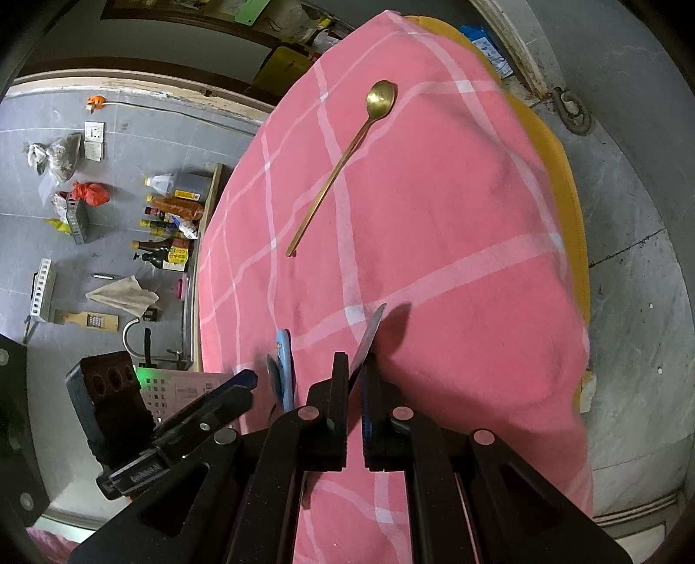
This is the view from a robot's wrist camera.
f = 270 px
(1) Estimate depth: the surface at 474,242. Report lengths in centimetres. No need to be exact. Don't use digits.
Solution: nine centimetres
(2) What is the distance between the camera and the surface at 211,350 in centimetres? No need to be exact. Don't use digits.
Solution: thirty-nine centimetres
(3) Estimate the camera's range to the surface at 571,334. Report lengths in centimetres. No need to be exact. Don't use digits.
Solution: seven centimetres
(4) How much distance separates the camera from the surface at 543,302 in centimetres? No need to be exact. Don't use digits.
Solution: seven centimetres
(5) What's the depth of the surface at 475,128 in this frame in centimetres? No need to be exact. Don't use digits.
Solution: nine centimetres
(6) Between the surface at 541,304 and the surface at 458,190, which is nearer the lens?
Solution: the surface at 541,304
